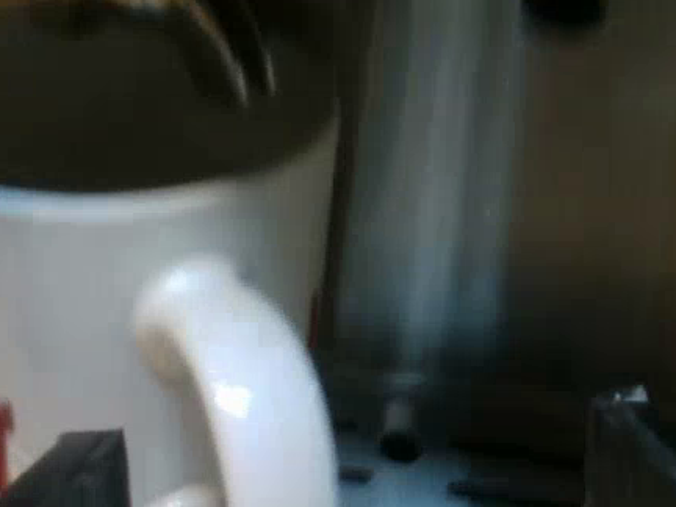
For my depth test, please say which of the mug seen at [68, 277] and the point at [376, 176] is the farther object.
The point at [376, 176] is the farther one.

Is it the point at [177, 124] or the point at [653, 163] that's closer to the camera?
The closer one is the point at [177, 124].

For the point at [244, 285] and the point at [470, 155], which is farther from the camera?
The more distant is the point at [470, 155].

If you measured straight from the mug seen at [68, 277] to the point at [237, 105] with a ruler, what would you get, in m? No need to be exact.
About 0.04 m.

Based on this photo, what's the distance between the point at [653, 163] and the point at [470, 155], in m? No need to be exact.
Straight line: 0.04 m.

